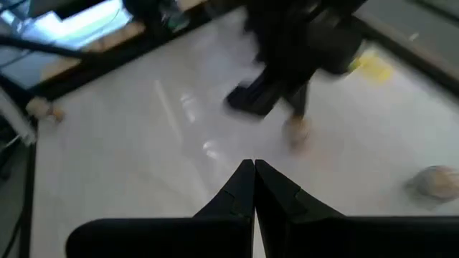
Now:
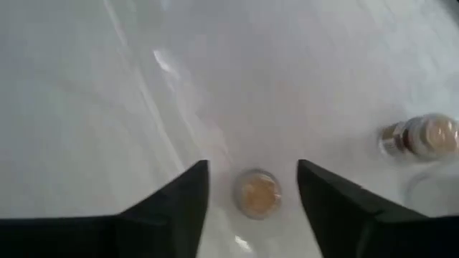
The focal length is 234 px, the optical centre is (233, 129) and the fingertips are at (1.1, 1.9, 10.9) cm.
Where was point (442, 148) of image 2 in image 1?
[444, 188]
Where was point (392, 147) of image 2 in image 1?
[415, 192]
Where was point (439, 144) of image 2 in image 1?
[441, 186]
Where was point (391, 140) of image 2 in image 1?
[413, 187]
